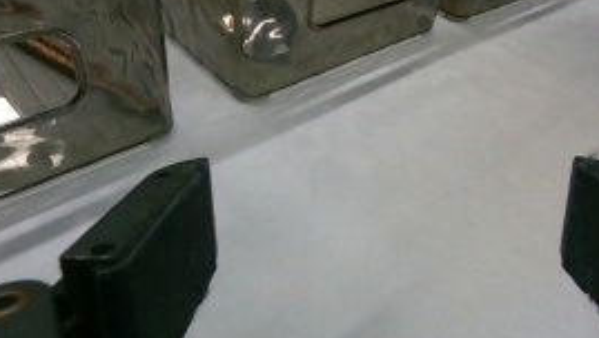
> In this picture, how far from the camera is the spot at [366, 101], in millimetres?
248 millimetres.
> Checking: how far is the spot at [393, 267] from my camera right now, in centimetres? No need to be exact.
18 centimetres.
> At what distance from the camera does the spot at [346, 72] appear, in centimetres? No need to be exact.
26 centimetres.
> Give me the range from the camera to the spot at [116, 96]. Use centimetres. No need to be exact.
19 centimetres.
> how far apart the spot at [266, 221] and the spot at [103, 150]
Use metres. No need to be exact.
0.07 metres.
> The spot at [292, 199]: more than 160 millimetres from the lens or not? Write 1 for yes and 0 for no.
1
